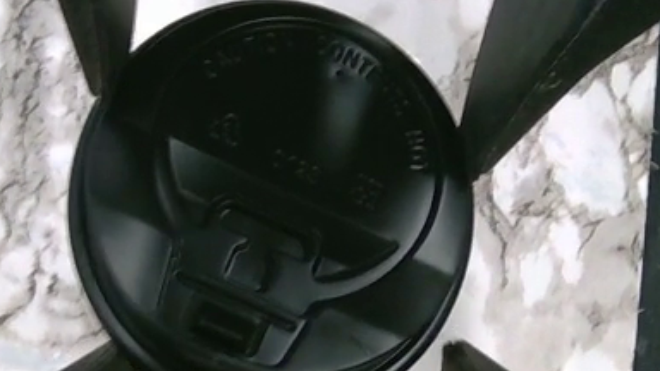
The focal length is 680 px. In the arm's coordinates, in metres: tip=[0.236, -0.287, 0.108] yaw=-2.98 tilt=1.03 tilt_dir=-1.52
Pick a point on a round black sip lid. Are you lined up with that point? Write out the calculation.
Round black sip lid: pixel (270, 188)
Spot straight below the gripper: (290, 336)
Offset right in the image ≈ -0.008 m
Offset up in the image ≈ 0.027 m
Image right, in the arm's axes = (cos(yaw), sin(yaw)) = (cos(-2.98), sin(-2.98)) = (-0.987, -0.161)
Image up, in the arm's axes = (-sin(yaw), cos(yaw)) = (0.161, -0.987)
Move = offset right * image right + offset up * image up = -0.008 * (-0.987, -0.161) + 0.027 * (0.161, -0.987) = (0.012, -0.025) m
Target = tip + move = (0.236, -0.287) + (0.012, -0.025) = (0.248, -0.312) m
Length of the move = sqrt(0.012^2 + (-0.025)^2) = 0.028 m
Lined up (within 0.02 m)? 0.028 >= 0.02, so no
